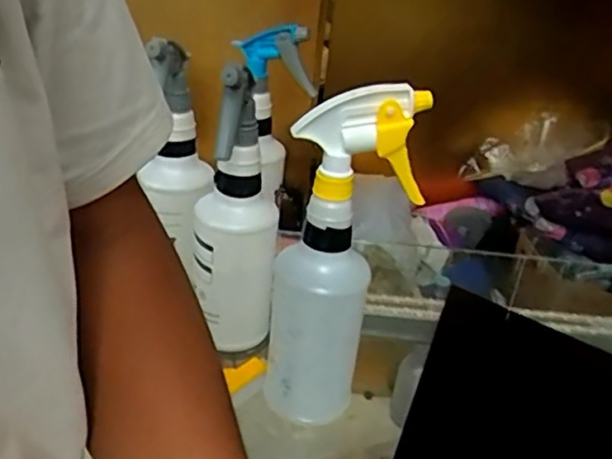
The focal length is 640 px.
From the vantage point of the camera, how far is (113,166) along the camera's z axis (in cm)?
31.8

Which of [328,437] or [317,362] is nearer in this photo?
[317,362]

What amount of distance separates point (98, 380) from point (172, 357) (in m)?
0.038

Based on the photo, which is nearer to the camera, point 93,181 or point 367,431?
point 93,181

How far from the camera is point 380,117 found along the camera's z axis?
0.495 metres

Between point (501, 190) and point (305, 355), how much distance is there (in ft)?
5.476

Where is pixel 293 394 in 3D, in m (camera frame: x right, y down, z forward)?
(-0.011, 0.148, 0.580)

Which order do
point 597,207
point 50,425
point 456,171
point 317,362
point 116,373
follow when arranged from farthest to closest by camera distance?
point 456,171 → point 597,207 → point 317,362 → point 116,373 → point 50,425

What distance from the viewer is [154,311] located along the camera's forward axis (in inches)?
13.36

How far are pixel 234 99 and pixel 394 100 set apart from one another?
140 mm

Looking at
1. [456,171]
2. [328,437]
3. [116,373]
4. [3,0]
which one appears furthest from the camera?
[456,171]

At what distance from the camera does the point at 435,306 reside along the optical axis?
0.795 meters

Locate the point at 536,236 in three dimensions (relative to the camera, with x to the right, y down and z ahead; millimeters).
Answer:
(711, 21, 1989)

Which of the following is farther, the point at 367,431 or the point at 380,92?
the point at 367,431

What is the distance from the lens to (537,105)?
2187 millimetres

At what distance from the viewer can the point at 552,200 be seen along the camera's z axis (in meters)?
1.850

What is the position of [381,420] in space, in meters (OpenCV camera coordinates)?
(0.218, 0.554, 1.878)

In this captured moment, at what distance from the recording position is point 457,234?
7.070 feet

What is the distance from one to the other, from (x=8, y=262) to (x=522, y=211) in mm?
1953

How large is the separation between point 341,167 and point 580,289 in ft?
4.692

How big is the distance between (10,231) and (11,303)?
3.0cm

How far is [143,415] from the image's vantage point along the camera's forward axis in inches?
12.32

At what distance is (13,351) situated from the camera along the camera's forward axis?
0.247m
